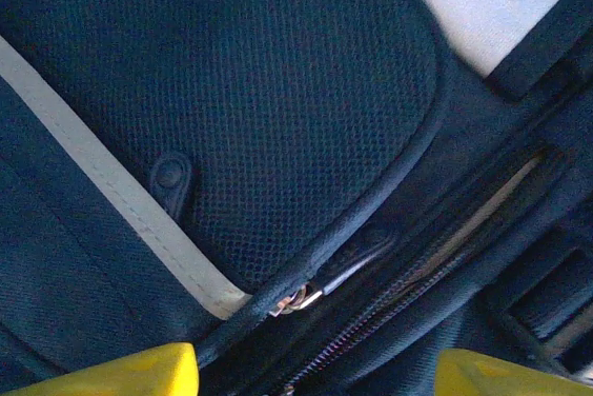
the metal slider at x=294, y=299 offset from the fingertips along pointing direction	0.021m.
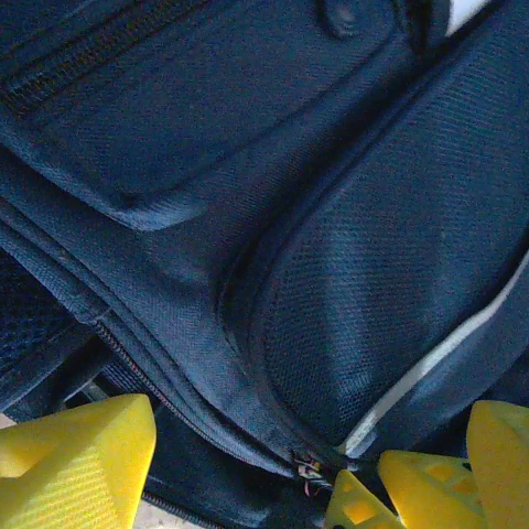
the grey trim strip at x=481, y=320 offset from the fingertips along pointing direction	0.093m.
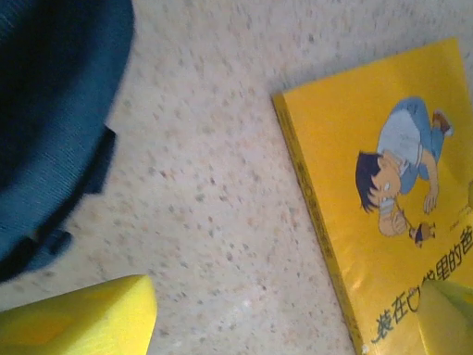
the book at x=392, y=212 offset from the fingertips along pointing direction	0.119m.
